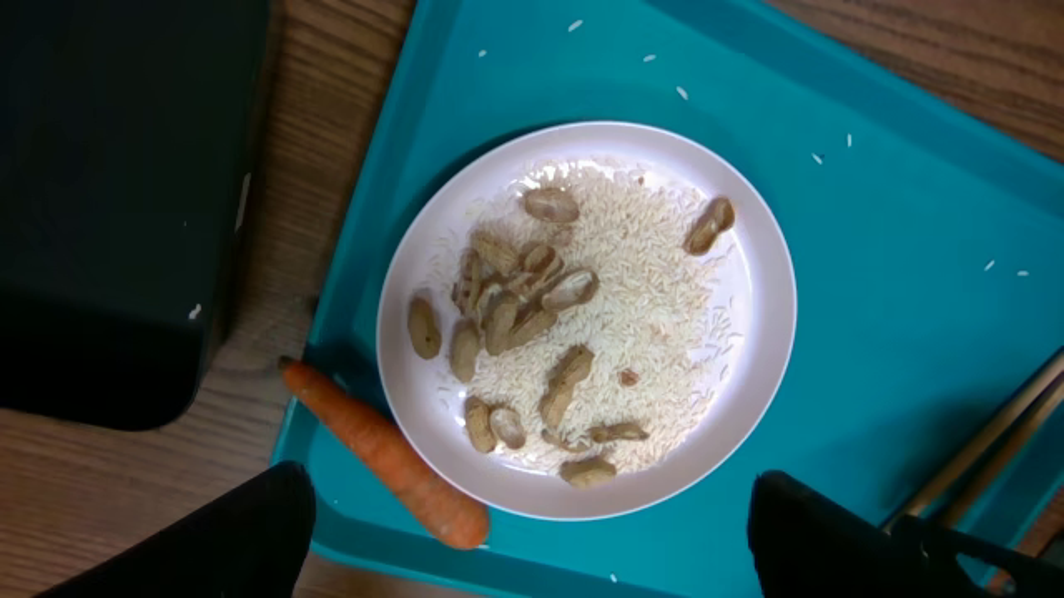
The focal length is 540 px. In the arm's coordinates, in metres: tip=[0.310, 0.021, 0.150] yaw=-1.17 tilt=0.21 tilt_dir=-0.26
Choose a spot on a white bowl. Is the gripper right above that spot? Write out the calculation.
White bowl: at (526, 492)
Going straight down, the gripper lands at: (488, 285)
Gap right in the image ≈ 0.017 m
Gap up in the image ≈ -0.105 m
Image right, in the arm's axes = (cos(yaw), sin(yaw)) = (cos(-1.17), sin(-1.17)) = (0.390, -0.921)
Image up, in the arm's axes = (-sin(yaw), cos(yaw)) = (0.921, 0.390)
Move = gap right × image right + gap up × image up = 0.017 × (0.390, -0.921) + (-0.105) × (0.921, 0.390) = (-0.090, -0.057) m
New position = tip + move = (0.310, 0.021) + (-0.090, -0.057) = (0.220, -0.036) m
Distance to move = √((-0.090)² + (-0.057)²) = 0.107 m
Lined up (within 0.02 m)? 0.107 ≥ 0.02, so no
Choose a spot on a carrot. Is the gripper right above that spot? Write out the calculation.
Carrot: at (453, 515)
Going straight down, the gripper lands at: (488, 285)
Gap right in the image ≈ -0.018 m
Gap up in the image ≈ -0.106 m
Image right, in the arm's axes = (cos(yaw), sin(yaw)) = (cos(-1.17), sin(-1.17)) = (0.390, -0.921)
Image up, in the arm's axes = (-sin(yaw), cos(yaw)) = (0.921, 0.390)
Move = gap right × image right + gap up × image up = -0.018 × (0.390, -0.921) + (-0.106) × (0.921, 0.390) = (-0.105, -0.025) m
New position = tip + move = (0.310, 0.021) + (-0.105, -0.025) = (0.205, -0.004) m
Distance to move = √((-0.105)² + (-0.025)²) = 0.108 m
Lined up (within 0.02 m)? 0.108 ≥ 0.02, so no
